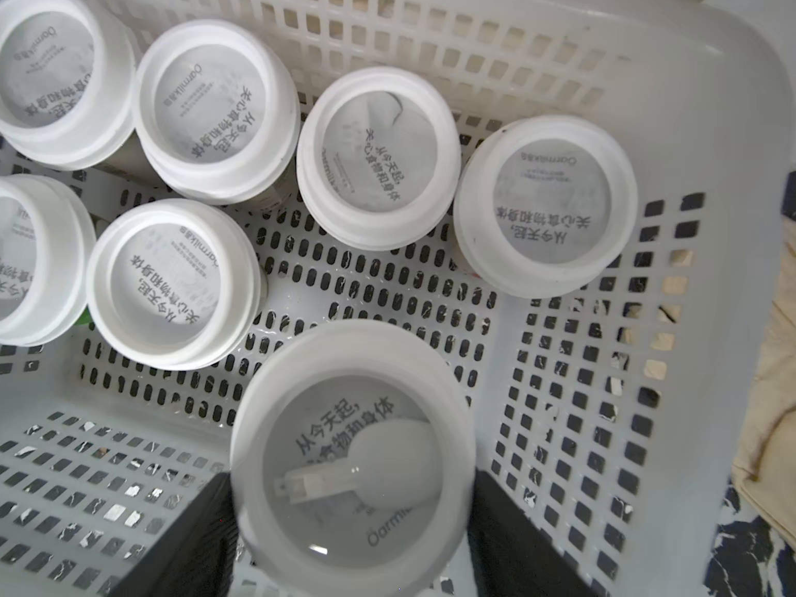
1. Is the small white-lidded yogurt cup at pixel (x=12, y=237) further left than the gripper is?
yes
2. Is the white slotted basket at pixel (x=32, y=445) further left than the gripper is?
yes
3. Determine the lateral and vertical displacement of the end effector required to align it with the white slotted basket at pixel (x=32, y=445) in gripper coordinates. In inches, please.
You'd move 6.8 in to the left and 2.5 in down.
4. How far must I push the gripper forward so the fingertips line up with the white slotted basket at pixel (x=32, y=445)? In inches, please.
It's 2.7 in.
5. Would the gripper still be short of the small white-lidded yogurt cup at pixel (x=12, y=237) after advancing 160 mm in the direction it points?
no
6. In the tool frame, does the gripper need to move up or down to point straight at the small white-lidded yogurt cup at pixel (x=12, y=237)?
Move up.
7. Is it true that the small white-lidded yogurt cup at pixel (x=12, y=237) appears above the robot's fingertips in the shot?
Yes.
